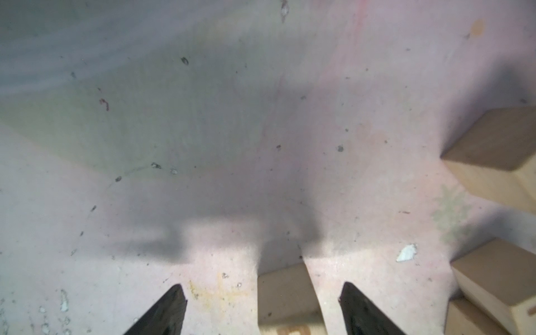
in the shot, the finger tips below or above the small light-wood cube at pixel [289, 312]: Above.
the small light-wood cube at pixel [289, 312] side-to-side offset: Right: 12 mm.
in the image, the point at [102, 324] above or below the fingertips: Below.
